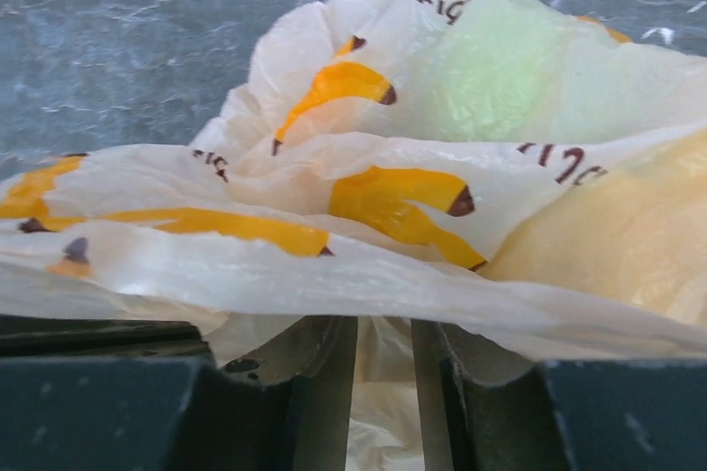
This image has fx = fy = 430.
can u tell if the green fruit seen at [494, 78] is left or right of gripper right
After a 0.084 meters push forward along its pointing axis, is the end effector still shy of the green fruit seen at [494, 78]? no
